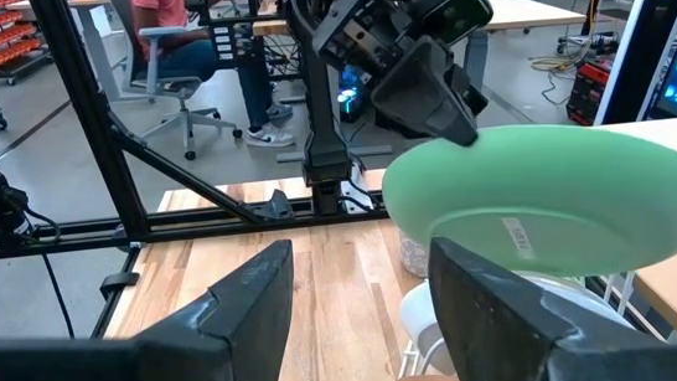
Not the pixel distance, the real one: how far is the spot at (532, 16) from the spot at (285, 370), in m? 2.206 m
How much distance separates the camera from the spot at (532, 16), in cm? 209.1 cm
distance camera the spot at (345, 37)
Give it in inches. 11.0 in
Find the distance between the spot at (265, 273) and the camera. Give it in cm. 8.2 cm
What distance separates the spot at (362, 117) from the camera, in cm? 297.2 cm
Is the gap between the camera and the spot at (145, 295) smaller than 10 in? Nope
